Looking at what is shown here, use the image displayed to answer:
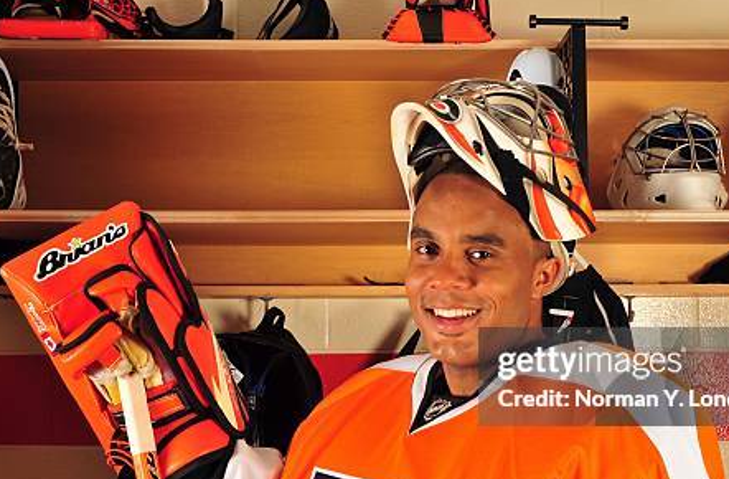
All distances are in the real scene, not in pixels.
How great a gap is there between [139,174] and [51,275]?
36.5 inches

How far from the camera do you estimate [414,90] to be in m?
2.41

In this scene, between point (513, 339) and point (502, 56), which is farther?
point (502, 56)

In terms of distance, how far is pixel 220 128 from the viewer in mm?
2428

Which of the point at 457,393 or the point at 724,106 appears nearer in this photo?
the point at 457,393

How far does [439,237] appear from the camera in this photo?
4.47 feet

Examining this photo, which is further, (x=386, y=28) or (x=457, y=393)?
(x=386, y=28)

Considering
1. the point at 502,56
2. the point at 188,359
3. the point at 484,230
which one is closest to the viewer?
the point at 484,230

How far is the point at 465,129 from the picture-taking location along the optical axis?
51.5 inches

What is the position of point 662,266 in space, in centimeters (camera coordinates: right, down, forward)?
(61, 6, 239)

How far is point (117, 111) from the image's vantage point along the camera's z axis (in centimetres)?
243

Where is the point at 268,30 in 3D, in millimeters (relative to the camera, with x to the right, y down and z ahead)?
(-185, -400, 2248)

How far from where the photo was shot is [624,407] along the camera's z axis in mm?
1240

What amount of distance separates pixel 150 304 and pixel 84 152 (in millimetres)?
945

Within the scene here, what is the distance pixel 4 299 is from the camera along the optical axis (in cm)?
238

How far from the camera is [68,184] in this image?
7.91 feet

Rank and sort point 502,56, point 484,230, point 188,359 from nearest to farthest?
point 484,230, point 188,359, point 502,56

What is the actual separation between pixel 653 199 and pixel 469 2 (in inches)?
19.2

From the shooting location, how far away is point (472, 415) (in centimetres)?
135

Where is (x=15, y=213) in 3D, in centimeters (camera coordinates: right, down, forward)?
(-60, -4, 202)

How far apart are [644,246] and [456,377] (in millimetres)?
1109

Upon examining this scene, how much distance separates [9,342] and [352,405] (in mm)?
1112

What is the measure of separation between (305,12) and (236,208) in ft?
1.49
